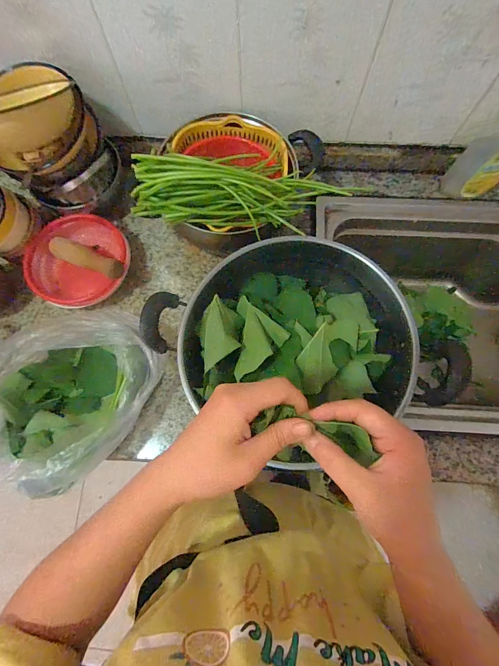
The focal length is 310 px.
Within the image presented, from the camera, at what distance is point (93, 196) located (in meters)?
0.564

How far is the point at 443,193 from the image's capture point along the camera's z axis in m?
0.647

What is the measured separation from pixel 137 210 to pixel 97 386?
0.978ft

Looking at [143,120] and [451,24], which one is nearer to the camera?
[451,24]

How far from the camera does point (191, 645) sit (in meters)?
0.199

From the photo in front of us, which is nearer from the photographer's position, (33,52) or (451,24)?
(451,24)

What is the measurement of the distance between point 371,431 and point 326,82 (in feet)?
1.836

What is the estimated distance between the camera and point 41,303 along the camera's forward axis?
60.1 centimetres

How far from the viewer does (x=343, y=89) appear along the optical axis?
0.520 metres

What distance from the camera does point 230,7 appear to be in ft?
1.397

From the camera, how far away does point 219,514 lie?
1.295 ft

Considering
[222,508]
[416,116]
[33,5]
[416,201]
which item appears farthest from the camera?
[416,201]

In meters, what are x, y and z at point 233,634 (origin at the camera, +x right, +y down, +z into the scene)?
(-0.010, 0.195, 0.201)

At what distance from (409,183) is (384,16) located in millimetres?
307

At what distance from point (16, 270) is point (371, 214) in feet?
2.357

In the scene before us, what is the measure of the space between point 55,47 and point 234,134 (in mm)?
303

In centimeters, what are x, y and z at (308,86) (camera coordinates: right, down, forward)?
(9.7, -40.7, 51.4)

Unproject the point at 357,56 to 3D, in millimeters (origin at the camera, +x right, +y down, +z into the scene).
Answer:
(164, -422, 476)

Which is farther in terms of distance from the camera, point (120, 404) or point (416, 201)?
point (416, 201)

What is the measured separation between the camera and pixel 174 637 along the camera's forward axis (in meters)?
0.207

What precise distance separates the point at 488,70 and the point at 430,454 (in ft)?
2.014

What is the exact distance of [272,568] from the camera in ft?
0.873

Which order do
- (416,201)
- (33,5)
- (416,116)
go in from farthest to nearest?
1. (416,201)
2. (416,116)
3. (33,5)
